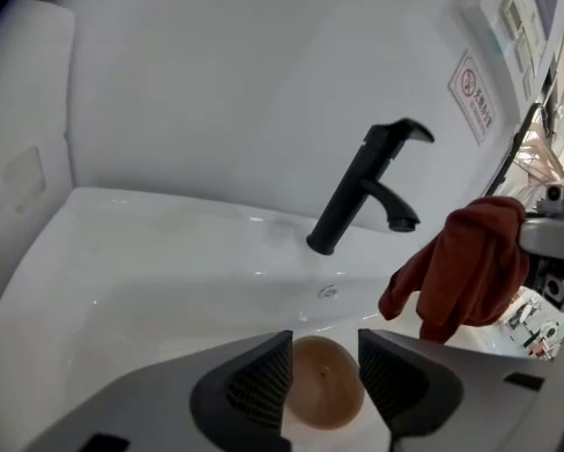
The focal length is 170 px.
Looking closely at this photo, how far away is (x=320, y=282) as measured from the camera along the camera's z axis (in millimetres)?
212

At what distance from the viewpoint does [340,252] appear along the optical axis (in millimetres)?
259

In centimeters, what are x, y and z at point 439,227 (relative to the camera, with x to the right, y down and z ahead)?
(51.8, -1.0, 43.4)

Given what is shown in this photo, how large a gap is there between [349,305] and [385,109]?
0.338 meters

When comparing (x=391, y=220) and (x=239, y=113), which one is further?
(x=239, y=113)

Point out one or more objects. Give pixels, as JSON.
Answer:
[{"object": "bowl", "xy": [325, 393]}, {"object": "sink", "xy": [156, 266]}]

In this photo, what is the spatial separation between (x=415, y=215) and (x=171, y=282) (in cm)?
22.0

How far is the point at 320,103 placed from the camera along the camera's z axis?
222 millimetres

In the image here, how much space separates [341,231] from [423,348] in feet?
0.600

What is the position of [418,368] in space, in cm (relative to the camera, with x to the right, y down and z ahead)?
(4.2, 4.6, 3.4)

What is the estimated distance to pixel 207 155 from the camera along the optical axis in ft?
0.780

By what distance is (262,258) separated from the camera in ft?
0.667

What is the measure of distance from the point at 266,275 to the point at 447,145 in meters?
0.475

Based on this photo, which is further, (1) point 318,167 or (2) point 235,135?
(1) point 318,167

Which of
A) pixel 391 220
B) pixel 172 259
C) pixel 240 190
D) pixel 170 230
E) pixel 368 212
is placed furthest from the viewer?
pixel 368 212

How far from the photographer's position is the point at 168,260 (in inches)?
6.34

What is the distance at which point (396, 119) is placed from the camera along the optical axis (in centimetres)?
24.3

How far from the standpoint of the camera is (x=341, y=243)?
0.276m
